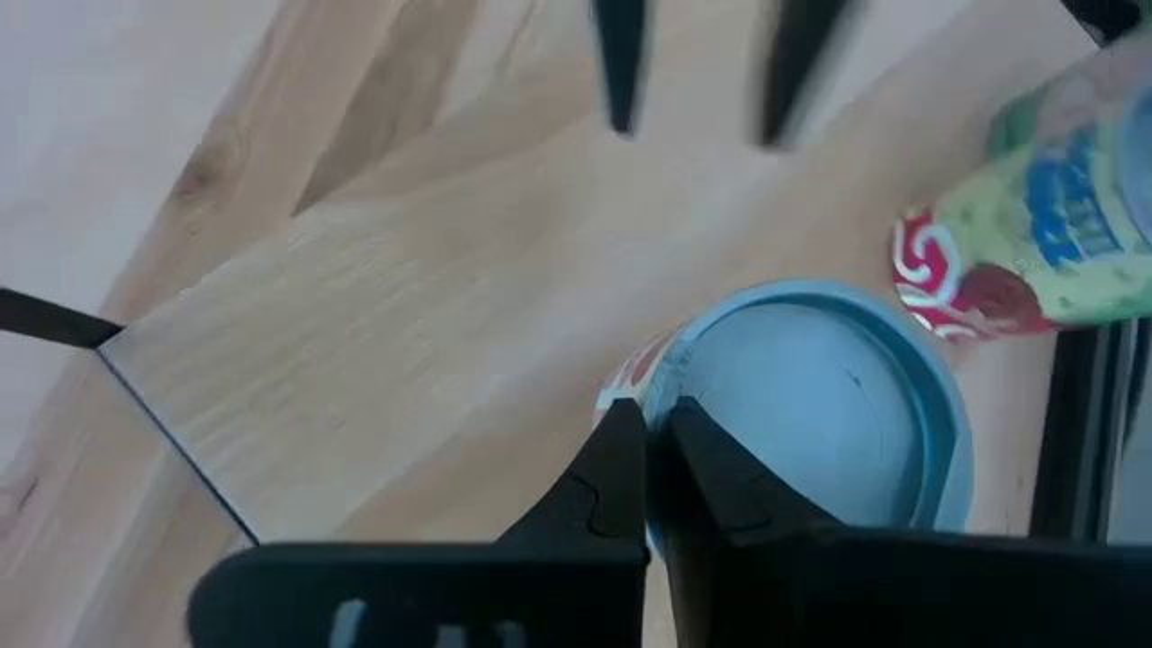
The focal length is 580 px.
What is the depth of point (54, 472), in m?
0.191
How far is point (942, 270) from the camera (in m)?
0.201
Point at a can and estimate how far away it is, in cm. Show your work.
Pixel: (810, 368)
Edge pixels: (671, 332), (971, 455)
Apparent size = √((971 − 671)² + (455 − 332)²) = 324 px
True size ≈ 6.0 cm
Depth = focal length × true size ÷ apparent size = 580 × 6.0 ÷ 324 = 10.7 cm
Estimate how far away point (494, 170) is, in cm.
19.3
